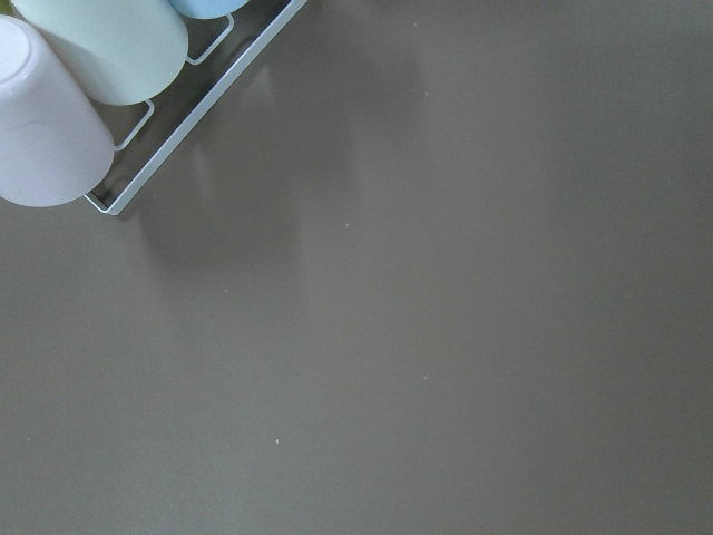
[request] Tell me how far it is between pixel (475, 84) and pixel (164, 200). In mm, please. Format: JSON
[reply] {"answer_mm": 255}
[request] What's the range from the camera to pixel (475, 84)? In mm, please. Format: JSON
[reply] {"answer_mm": 385}
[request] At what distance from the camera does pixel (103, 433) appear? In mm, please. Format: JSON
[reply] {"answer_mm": 408}
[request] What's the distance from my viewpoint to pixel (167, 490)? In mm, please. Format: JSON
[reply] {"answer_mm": 403}
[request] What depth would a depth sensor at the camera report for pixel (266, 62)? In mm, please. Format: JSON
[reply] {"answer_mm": 404}
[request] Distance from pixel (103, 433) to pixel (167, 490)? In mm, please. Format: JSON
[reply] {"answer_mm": 69}
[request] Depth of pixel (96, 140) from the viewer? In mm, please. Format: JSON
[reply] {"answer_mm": 319}
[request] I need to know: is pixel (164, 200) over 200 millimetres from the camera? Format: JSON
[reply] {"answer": true}
